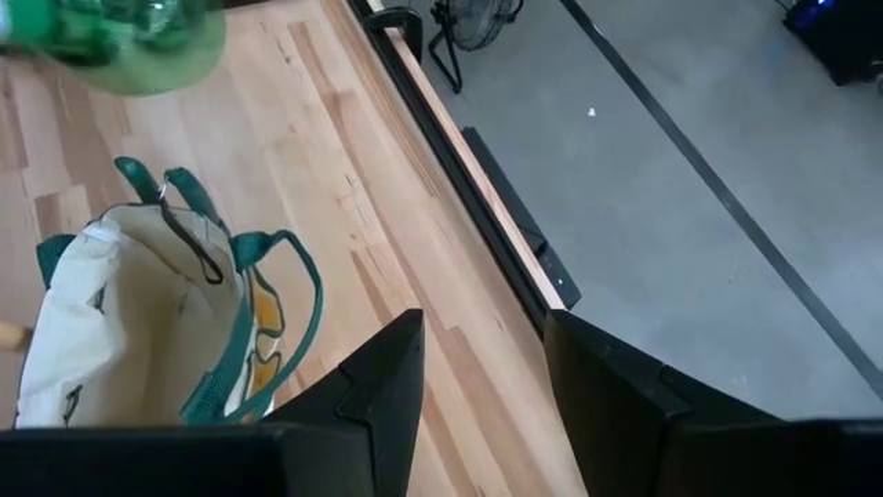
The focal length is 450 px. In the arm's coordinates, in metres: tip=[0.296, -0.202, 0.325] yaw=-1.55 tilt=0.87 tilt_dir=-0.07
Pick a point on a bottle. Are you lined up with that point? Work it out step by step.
Bottle: at (117, 40)
Where the gripper would land if lowered vertically: (420, 448)
Error right in the picture ~ -0.163 m
Error up in the picture ~ 0.148 m
Picture right, in the arm's axes = (cos(yaw), sin(yaw)) = (cos(-1.55), sin(-1.55)) = (0.021, -1.000)
Picture up, in the arm's axes = (-sin(yaw), cos(yaw)) = (1.000, 0.021)
Move = error right * picture right + error up * picture up = -0.163 * (0.021, -1.000) + 0.148 * (1.000, 0.021) = (0.145, 0.166) m
Target = tip + move = (0.296, -0.202) + (0.145, 0.166) = (0.441, -0.036) m
Length of the move = sqrt(0.145**2 + 0.166**2) = 0.220 m
Lined up (within 0.02 m)? 0.220 >= 0.02, so no
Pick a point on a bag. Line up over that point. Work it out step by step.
Bag: at (124, 332)
Where the gripper would land if lowered vertically: (420, 448)
Error right in the picture ~ -0.224 m
Error up in the picture ~ 0.066 m
Picture right, in the arm's axes = (cos(yaw), sin(yaw)) = (cos(-1.55), sin(-1.55)) = (0.021, -1.000)
Picture up, in the arm's axes = (-sin(yaw), cos(yaw)) = (1.000, 0.021)
Move = error right * picture right + error up * picture up = -0.224 * (0.021, -1.000) + 0.066 * (1.000, 0.021) = (0.061, 0.225) m
Target = tip + move = (0.296, -0.202) + (0.061, 0.225) = (0.357, 0.023) m
Length of the move = sqrt(0.061**2 + 0.225**2) = 0.233 m
Lined up before the move (within 0.02 m)? 0.233 >= 0.02, so no
